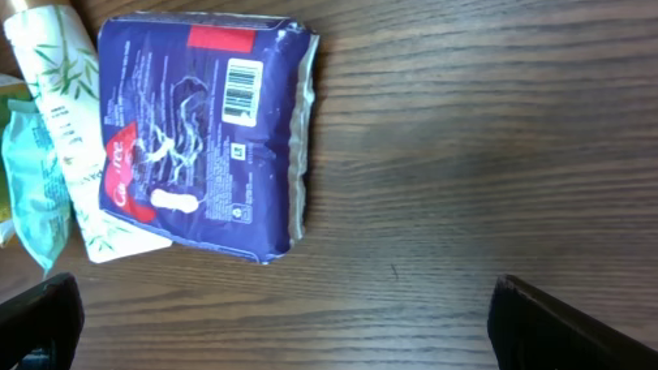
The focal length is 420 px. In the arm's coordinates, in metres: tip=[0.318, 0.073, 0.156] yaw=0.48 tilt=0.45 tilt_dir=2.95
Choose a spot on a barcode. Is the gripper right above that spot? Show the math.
Barcode: at (241, 97)
Going straight down, the gripper lands at: (386, 161)
Offset right in the image ≈ -0.066 m
Offset up in the image ≈ 0.039 m
Image right, in the arm's axes = (cos(yaw), sin(yaw)) = (cos(0.48), sin(0.48)) = (0.887, 0.462)
Image up, in the arm's axes = (-sin(yaw), cos(yaw)) = (-0.462, 0.887)
Move = offset right × image right + offset up × image up = -0.066 × (0.887, 0.462) + 0.039 × (-0.462, 0.887) = (-0.077, 0.004) m
Goal = tip + move = (0.318, 0.073) + (-0.077, 0.004) = (0.241, 0.077) m
Distance to move = √((-0.077)² + 0.004²) = 0.077 m
Lined up (within 0.02 m)? 0.077 ≥ 0.02, so no
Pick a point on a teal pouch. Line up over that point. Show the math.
Teal pouch: at (39, 196)
Going straight down, the gripper lands at: (386, 161)
Offset right in the image ≈ -0.238 m
Offset up in the image ≈ -0.035 m
Image right, in the arm's axes = (cos(yaw), sin(yaw)) = (cos(0.48), sin(0.48)) = (0.887, 0.462)
Image up, in the arm's axes = (-sin(yaw), cos(yaw)) = (-0.462, 0.887)
Move = offset right × image right + offset up × image up = -0.238 × (0.887, 0.462) + (-0.035) × (-0.462, 0.887) = (-0.195, -0.141) m
Goal = tip + move = (0.318, 0.073) + (-0.195, -0.141) = (0.123, -0.068) m
Distance to move = √((-0.195)² + (-0.141)²) = 0.241 m
Already lined up (within 0.02 m)? 0.241 ≥ 0.02, so no
